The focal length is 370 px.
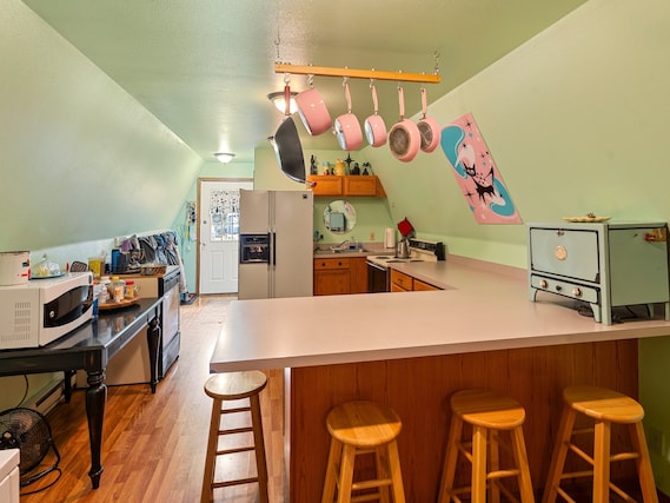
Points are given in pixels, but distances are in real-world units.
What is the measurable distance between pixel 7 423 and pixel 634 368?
3231 mm

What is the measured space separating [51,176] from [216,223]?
4.25 m

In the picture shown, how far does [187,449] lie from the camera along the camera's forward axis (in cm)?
221

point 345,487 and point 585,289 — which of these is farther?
point 585,289

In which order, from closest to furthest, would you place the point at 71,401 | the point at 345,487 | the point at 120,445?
the point at 345,487
the point at 120,445
the point at 71,401

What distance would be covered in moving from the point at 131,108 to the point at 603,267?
10.5 ft

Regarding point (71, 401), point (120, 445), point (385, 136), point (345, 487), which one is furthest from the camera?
point (71, 401)

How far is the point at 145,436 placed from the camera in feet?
7.71

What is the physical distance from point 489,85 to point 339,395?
1.89 metres

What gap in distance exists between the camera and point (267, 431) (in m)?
2.38

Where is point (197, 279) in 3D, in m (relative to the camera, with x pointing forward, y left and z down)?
(6.46, 2.40, 0.49)

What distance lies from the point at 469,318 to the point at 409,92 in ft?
5.65

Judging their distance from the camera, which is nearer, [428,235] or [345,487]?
[345,487]

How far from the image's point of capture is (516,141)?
2.14 metres

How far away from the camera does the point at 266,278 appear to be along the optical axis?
4293 mm

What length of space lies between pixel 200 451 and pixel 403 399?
1.36 m

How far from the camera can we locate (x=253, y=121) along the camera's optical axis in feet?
11.5

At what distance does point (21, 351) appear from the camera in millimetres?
1796

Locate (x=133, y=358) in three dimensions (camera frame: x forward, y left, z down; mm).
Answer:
(3062, 1657, 884)

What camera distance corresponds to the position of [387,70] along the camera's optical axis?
2211 mm

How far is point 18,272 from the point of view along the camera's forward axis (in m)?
1.91

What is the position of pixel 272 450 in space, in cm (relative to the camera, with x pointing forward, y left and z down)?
(216, 36, 117)

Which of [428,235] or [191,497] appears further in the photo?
[428,235]
